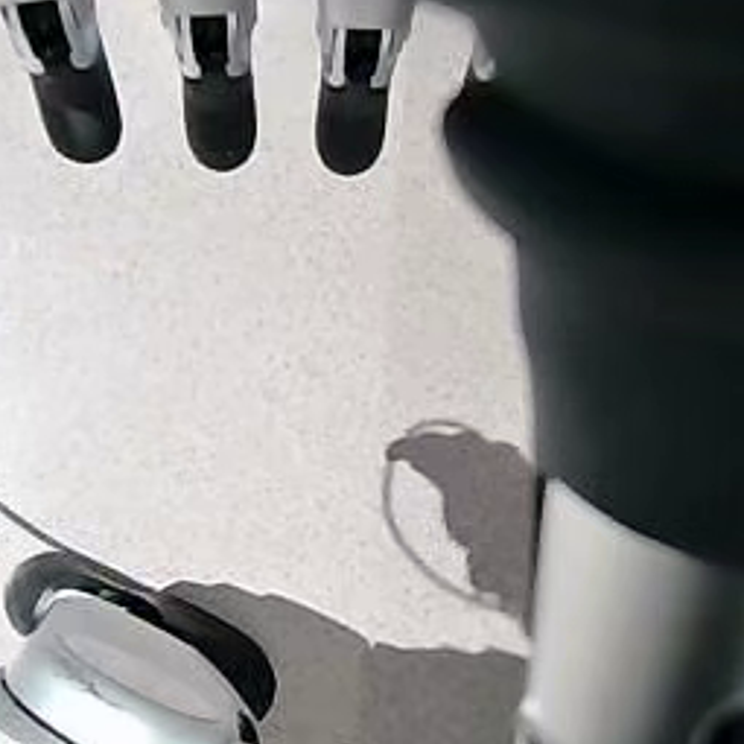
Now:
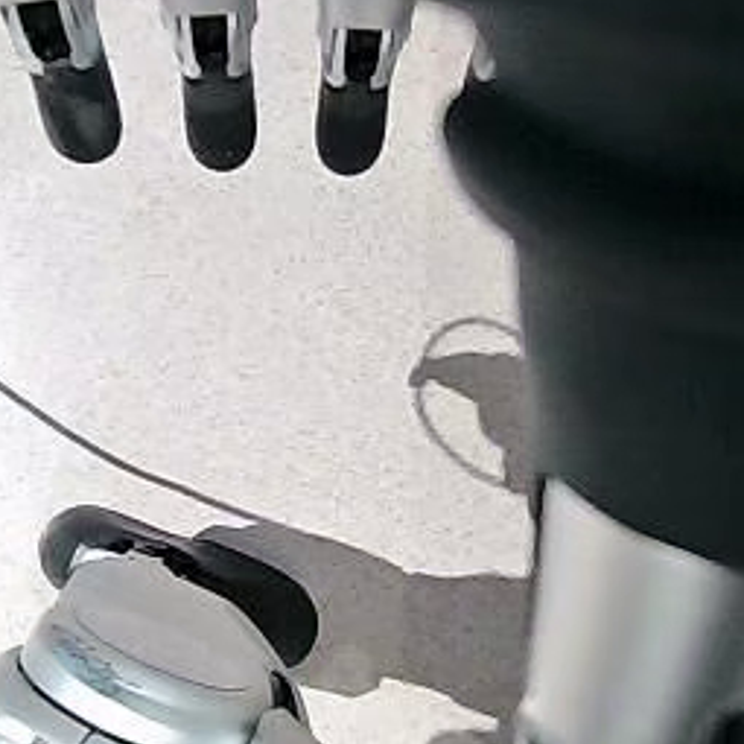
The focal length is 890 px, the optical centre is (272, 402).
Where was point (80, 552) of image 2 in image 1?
[49, 594]
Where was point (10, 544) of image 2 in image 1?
out of view
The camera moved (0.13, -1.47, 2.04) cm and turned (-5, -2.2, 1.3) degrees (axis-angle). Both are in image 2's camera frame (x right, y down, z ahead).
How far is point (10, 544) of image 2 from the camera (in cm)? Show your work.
Same point in image 1: out of view, so can't triangulate
Estimated depth ≈ 60.0 cm
